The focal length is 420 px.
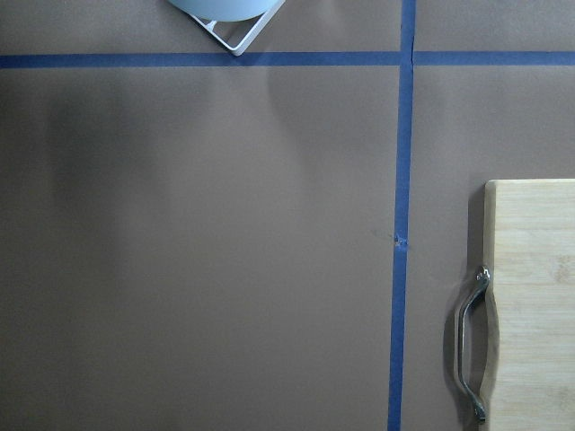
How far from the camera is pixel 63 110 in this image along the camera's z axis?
0.314m

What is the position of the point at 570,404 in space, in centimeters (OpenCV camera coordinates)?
(20.3, 13.4, 29.7)

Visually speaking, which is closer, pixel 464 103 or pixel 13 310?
pixel 464 103

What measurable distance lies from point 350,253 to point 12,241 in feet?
0.856

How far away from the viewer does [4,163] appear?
31.8 centimetres

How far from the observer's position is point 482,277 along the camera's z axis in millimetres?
298

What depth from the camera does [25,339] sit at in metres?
0.327

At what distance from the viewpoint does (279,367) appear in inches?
12.61

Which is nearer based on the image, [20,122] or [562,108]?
[562,108]

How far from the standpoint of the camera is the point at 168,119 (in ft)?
1.020

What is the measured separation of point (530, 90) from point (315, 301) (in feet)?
0.713

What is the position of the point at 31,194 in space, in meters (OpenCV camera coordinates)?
(-0.196, -0.018, 0.319)

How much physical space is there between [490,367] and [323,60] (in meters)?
0.255

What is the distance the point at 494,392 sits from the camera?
299mm

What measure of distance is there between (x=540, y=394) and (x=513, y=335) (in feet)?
0.158

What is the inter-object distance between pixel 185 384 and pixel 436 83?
295 millimetres

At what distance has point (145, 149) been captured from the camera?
31.3 cm

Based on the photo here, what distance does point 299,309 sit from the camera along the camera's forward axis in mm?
316

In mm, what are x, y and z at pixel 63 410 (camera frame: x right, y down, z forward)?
(-178, 154, 330)

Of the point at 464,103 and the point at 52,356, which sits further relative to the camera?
the point at 52,356

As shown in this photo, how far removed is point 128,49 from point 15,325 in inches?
9.10
